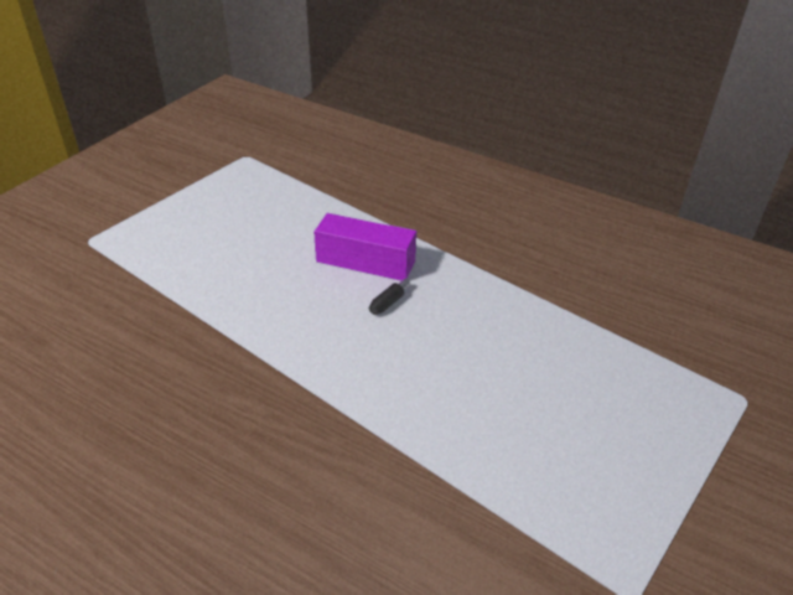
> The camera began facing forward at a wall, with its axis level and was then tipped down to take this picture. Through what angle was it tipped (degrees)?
Approximately 42°
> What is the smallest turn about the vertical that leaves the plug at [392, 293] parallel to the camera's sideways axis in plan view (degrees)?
Approximately 51°
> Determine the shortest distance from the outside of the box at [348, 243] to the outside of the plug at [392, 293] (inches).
Approximately 0.2 inches
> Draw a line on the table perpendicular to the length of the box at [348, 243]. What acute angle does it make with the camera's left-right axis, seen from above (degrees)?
Approximately 73°
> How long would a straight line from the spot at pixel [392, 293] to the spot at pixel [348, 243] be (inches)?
Approximately 2.5 inches
